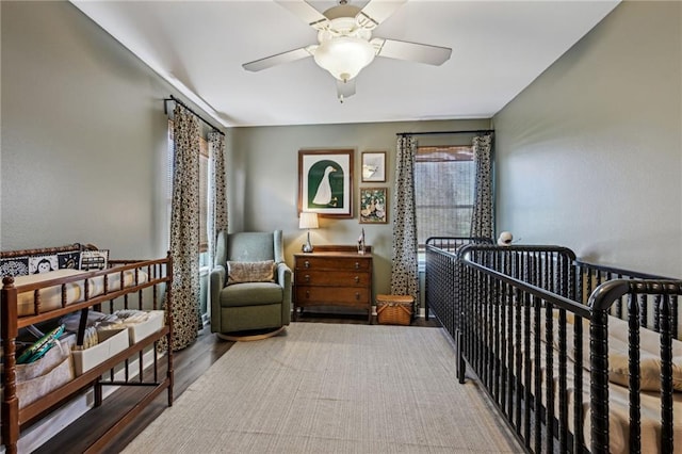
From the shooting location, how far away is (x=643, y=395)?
3.85 ft

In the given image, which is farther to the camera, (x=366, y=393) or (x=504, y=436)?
(x=366, y=393)

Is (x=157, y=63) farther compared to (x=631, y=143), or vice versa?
(x=157, y=63)

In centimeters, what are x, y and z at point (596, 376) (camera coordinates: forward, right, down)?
(92, 73, 43)

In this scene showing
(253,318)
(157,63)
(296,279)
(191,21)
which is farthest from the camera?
(296,279)

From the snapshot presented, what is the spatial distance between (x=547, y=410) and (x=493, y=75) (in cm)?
267

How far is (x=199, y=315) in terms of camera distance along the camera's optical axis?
3.34 m

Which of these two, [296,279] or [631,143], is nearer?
[631,143]

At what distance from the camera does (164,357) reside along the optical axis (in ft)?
9.00

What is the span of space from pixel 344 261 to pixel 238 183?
6.05 feet

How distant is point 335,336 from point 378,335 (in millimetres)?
454

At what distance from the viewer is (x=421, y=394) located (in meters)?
2.15

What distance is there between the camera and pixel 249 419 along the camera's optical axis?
1.89m

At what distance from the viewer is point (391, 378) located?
2.37 metres

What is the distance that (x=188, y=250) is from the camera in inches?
116

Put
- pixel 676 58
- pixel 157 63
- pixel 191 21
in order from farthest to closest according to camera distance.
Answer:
pixel 157 63
pixel 191 21
pixel 676 58

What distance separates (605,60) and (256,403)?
3191 mm

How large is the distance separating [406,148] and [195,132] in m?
2.42

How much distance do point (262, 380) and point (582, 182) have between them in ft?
9.06

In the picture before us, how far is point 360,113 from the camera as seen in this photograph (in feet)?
12.5

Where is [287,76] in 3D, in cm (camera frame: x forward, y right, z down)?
(283, -48, -133)

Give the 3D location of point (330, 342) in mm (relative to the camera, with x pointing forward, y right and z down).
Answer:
(3092, -98, 1116)

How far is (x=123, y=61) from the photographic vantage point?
7.77 feet
